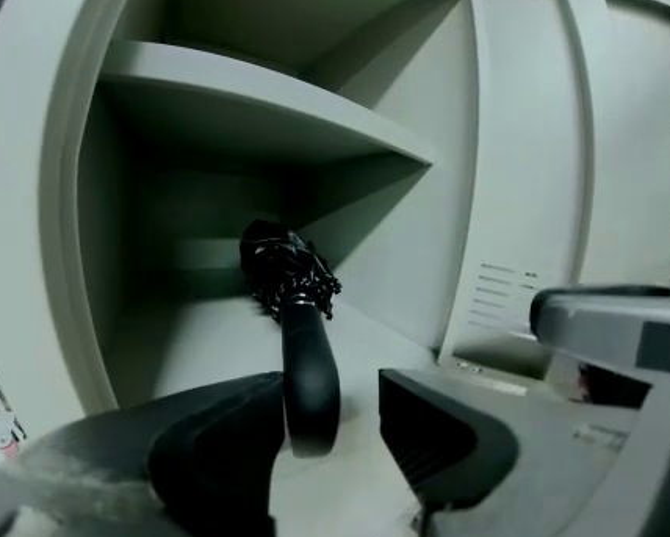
Input: how much further back is pixel (x=462, y=246) compared to pixel (x=331, y=130)
In cm, please.
Output: 4.4 centimeters
Input: Measure how much further back pixel (x=378, y=46) is relative to pixel (x=465, y=371). In cm, please.
Output: 4.5 centimeters
Input: In this picture, how far from the camera is pixel (x=379, y=313) (cm)?
Output: 29.4 centimeters
Input: Estimate the distance between the camera and pixel (x=471, y=204). In cm, please.
Output: 17.8 centimeters
